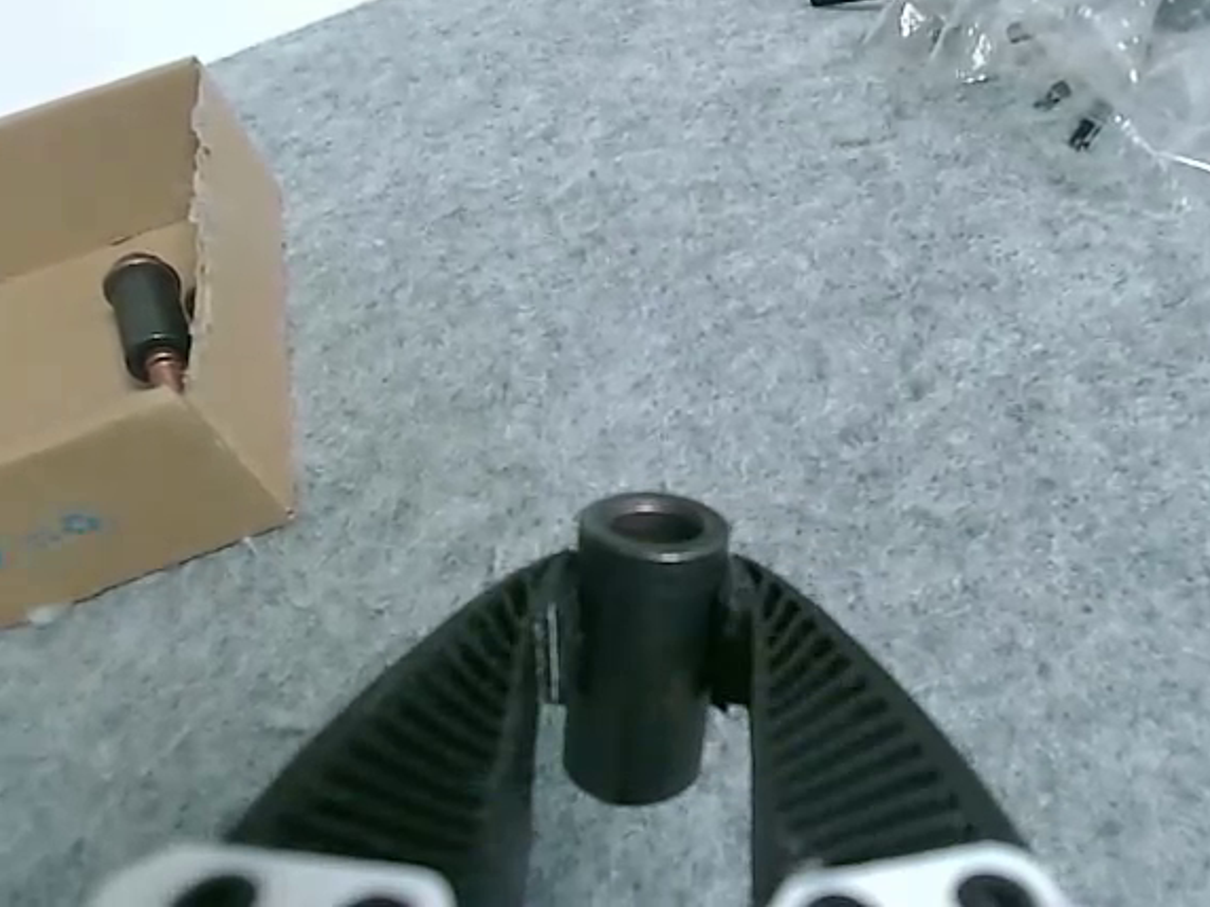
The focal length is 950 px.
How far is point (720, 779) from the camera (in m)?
0.18
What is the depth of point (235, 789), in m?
0.20
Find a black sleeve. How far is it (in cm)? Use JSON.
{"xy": [646, 656], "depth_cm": 12.1}
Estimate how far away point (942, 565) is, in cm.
20.2
